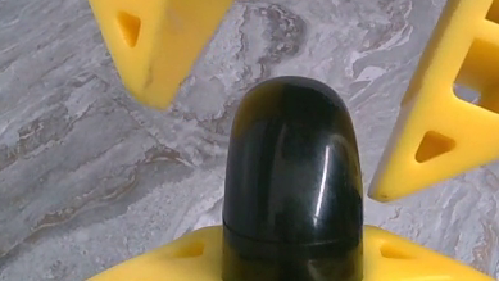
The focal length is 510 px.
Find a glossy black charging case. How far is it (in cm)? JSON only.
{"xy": [289, 205], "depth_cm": 6.6}
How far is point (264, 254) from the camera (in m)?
0.064
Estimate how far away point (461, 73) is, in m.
0.093
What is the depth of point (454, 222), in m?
0.383
